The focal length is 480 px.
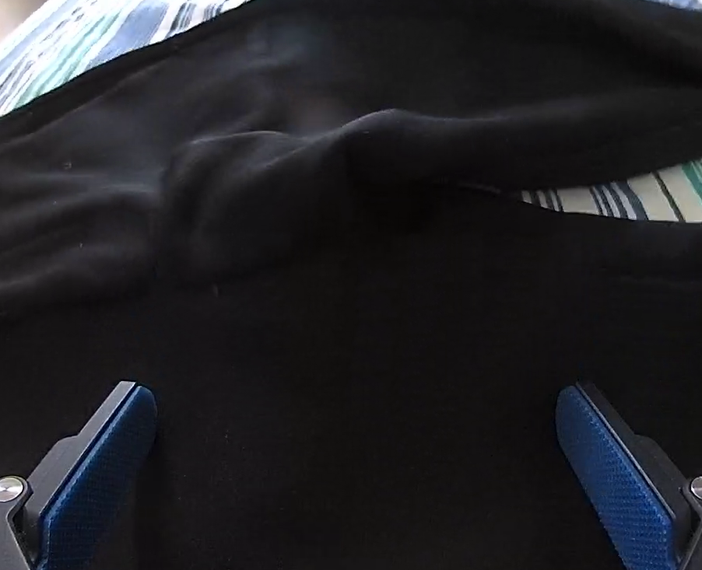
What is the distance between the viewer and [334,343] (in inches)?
4.96

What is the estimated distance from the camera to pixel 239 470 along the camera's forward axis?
0.110m

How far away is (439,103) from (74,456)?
0.166 metres

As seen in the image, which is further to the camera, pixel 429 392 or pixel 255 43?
pixel 255 43

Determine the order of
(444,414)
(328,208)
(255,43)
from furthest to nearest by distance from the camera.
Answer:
(255,43) > (328,208) > (444,414)

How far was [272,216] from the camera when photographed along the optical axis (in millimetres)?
142

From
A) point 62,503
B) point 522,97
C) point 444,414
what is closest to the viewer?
point 62,503

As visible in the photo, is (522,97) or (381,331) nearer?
(381,331)

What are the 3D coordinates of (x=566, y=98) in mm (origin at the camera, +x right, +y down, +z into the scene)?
(83, -71, 163)

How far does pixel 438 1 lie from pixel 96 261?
0.621ft

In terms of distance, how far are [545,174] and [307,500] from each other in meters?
0.121

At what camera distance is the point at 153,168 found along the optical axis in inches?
6.91

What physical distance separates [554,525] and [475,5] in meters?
0.211

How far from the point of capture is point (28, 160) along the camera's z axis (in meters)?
0.197

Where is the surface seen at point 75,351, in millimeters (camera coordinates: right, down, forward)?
(-89, 23, 138)

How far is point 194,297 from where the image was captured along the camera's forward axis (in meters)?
0.141

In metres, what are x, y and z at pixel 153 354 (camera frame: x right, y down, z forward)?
(-0.058, 0.021, 0.133)

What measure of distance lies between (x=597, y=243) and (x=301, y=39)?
168mm

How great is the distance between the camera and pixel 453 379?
4.57 inches

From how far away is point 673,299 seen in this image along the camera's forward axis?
11.5 cm

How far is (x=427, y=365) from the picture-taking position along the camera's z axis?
11.9 centimetres

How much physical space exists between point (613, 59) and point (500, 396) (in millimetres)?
161
